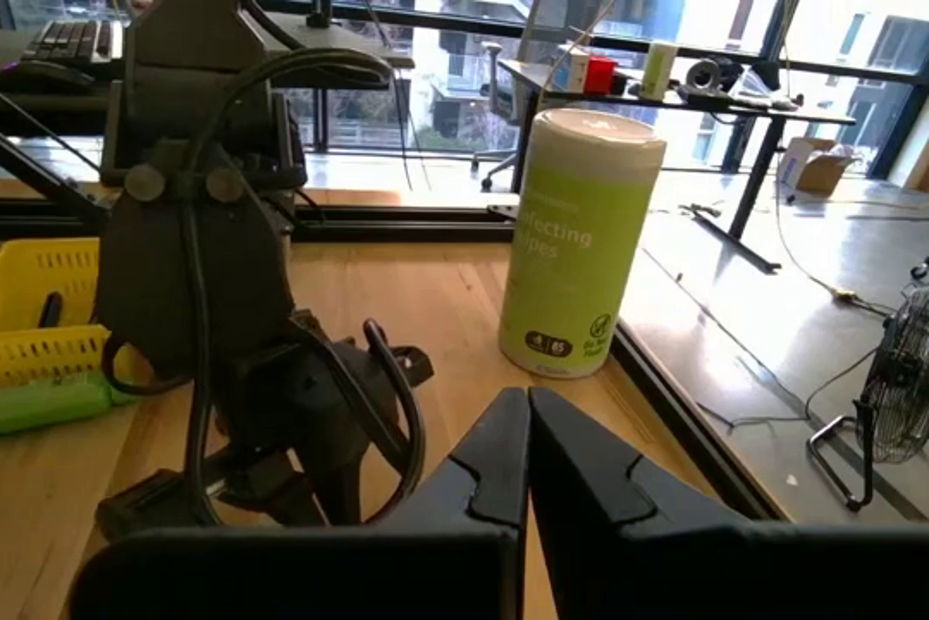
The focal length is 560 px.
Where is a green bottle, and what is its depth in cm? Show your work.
Position in the image: (50, 402)
Opposite edges: (39, 381), (48, 424)
Apparent size = sqrt((48 - 39)^2 + (424 - 381)^2) = 44 px
Physical size: about 3.1 cm
Depth = focal length * physical size / apparent size = 560 * 3.1 / 44 = 39.5 cm
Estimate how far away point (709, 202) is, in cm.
368.6
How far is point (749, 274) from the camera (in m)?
2.856
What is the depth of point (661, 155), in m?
0.422
